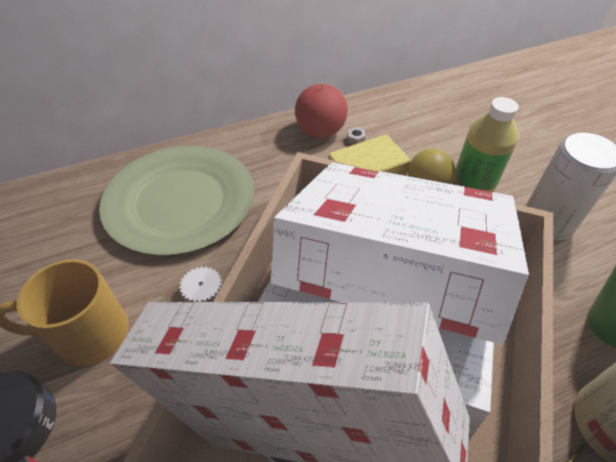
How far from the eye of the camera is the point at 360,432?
10.66 inches

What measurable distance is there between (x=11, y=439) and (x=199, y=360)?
22.2 cm

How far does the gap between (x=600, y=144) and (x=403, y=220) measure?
28.1 centimetres

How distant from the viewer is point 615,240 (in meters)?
0.561

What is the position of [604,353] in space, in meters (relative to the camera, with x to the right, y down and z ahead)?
(0.310, 0.129, 0.463)

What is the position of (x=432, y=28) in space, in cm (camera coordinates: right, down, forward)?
(25.4, -41.6, 91.3)

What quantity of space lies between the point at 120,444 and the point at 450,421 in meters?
0.300

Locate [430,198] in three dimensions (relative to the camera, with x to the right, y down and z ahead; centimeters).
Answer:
(11.9, -3.2, 43.1)

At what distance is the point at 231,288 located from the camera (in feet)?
1.394

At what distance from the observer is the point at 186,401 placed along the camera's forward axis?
327 millimetres

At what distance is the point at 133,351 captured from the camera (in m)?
0.313

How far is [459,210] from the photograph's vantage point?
40.9 centimetres

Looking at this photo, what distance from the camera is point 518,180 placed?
630 millimetres

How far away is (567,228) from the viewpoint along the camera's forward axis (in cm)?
53.8

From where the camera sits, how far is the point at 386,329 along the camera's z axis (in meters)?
0.244

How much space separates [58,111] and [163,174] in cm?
24.8
